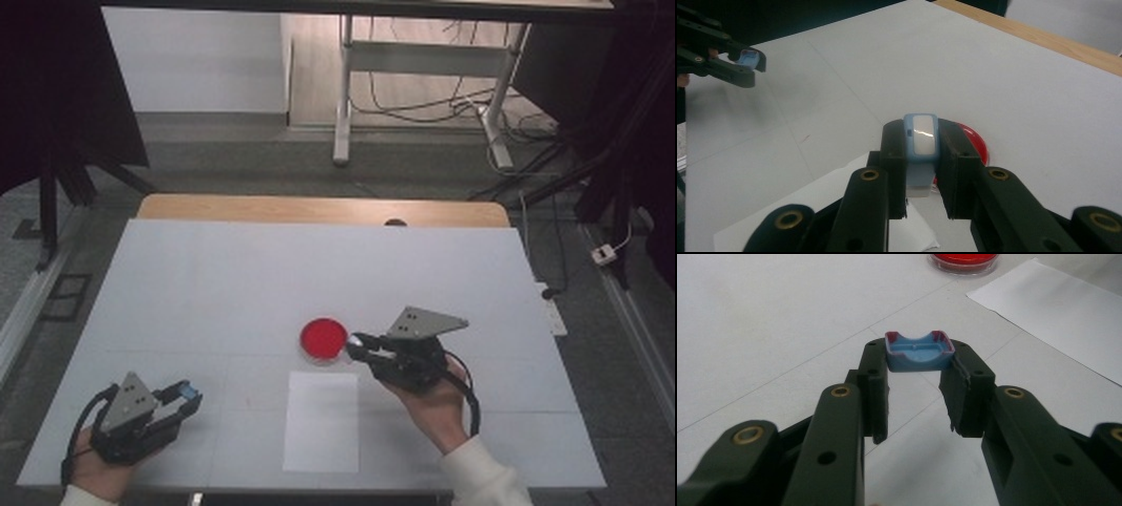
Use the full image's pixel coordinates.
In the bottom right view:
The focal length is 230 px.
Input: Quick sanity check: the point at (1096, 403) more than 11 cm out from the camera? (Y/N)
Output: Y
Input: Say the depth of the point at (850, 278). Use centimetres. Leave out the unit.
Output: 25.0
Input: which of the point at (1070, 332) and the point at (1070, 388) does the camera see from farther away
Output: point at (1070, 332)
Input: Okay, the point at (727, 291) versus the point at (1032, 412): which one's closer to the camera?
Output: point at (1032, 412)
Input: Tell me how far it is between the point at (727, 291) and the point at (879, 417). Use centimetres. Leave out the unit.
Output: 25.9
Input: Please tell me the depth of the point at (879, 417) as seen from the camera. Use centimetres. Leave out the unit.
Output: 8.7
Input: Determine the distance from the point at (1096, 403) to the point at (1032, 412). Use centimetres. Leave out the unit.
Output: 12.4
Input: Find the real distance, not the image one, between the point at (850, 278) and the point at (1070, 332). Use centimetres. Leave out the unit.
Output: 21.9
